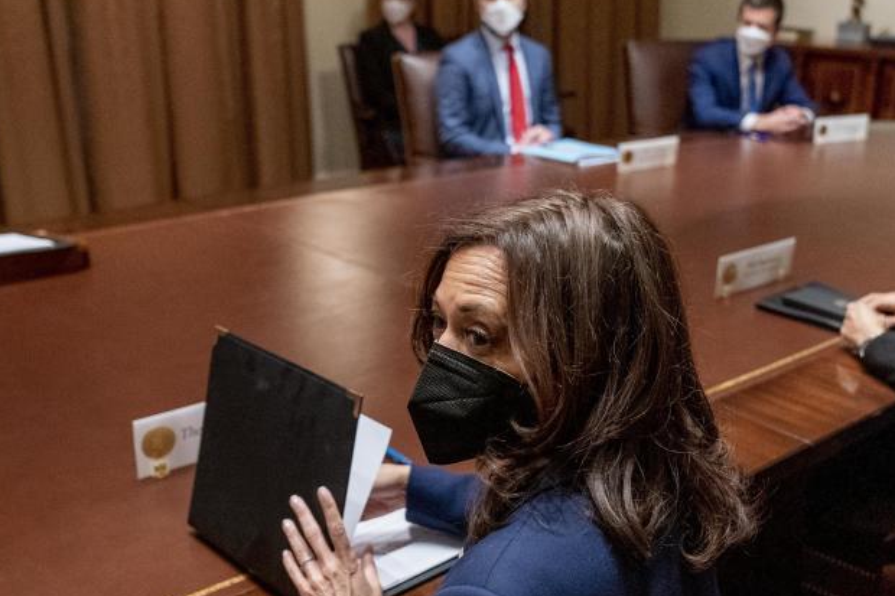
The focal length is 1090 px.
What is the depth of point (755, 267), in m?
2.006
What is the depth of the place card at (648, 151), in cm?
298.4
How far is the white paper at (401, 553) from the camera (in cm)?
114.5
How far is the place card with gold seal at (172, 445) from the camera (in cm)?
127.6
